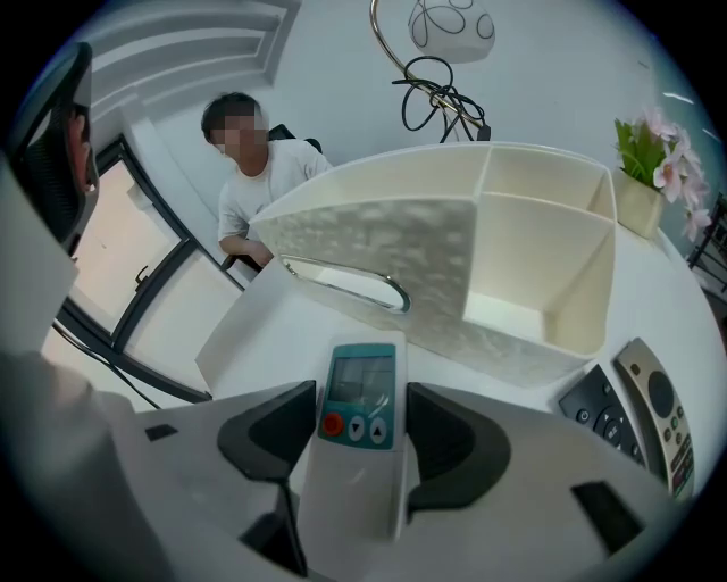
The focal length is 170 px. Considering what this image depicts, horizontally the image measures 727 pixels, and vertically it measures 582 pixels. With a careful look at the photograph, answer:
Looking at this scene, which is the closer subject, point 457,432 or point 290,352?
point 457,432

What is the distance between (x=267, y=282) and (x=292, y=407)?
26.7 cm

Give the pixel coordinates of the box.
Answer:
[375, 244]

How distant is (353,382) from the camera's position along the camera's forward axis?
0.294 ft

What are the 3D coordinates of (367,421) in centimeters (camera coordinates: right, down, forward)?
(0.2, 6.4, 7.8)

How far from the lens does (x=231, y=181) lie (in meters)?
0.51

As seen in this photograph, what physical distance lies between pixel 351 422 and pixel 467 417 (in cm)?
5.9

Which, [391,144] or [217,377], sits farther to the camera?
[391,144]

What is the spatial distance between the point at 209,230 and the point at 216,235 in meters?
0.05

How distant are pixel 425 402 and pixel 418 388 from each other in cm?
1.1

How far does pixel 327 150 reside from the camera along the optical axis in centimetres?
102.3

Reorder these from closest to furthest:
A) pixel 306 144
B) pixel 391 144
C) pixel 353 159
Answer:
pixel 306 144
pixel 391 144
pixel 353 159

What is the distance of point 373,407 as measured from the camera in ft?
0.26

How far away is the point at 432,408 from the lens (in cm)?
6.4

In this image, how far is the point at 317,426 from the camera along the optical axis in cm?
8.5

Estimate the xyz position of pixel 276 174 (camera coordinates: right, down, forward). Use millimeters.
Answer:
(-325, -462, 521)

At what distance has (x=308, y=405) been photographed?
82 mm

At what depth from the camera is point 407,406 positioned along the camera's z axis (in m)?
0.08
